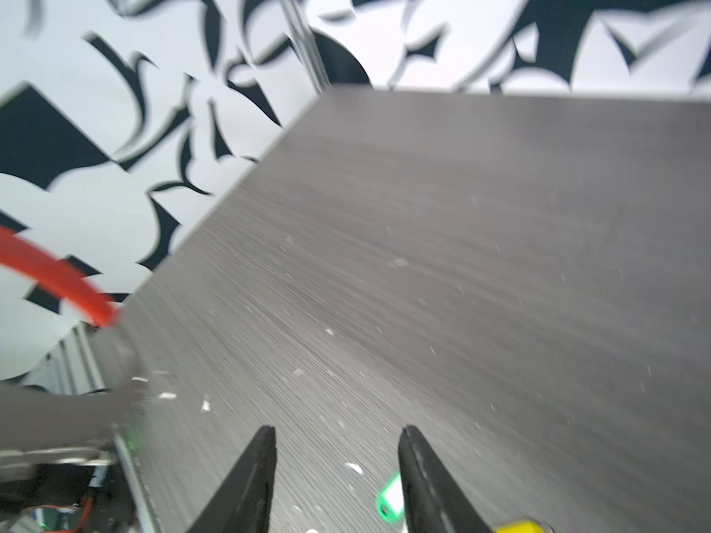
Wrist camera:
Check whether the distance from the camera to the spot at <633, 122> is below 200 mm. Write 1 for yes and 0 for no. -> 0
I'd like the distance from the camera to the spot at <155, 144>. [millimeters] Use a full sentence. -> The spot at <155, 144> sits 554 mm from the camera.
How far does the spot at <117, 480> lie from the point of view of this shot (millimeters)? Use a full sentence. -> The estimated depth of the spot at <117, 480> from the camera is 336 mm.
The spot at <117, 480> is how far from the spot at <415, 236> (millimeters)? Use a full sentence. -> A straight line from the spot at <415, 236> to the spot at <117, 480> would be 455 mm long.
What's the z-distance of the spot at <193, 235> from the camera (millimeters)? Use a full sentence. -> The spot at <193, 235> appears at a camera distance of 575 mm.
